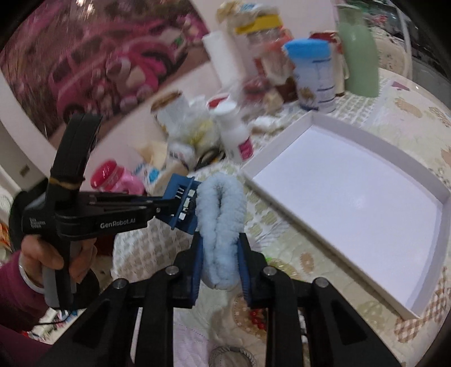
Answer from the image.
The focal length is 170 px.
the shallow white box @ x=327, y=187 is the destination; in depth from the camera, the fluffy blue scrunchie goes farther
In the image, the fluffy blue scrunchie is, relative to the shallow white box @ x=327, y=187, on the left.
